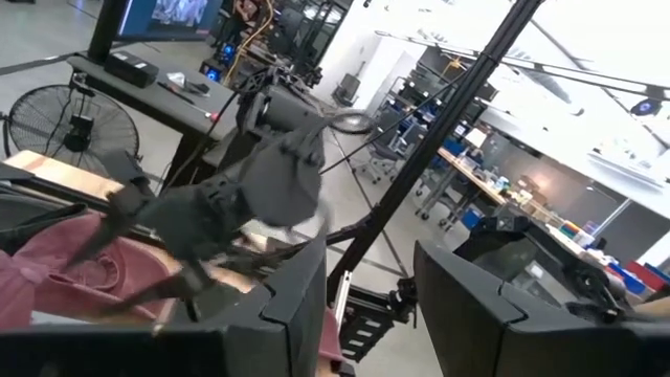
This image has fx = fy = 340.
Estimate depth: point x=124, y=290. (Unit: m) 0.585
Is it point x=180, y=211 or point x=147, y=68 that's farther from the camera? point x=147, y=68
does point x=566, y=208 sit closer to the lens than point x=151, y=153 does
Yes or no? No.
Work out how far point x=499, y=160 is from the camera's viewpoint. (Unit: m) 5.324
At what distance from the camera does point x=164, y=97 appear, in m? 1.060
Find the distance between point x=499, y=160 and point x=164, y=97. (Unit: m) 5.277
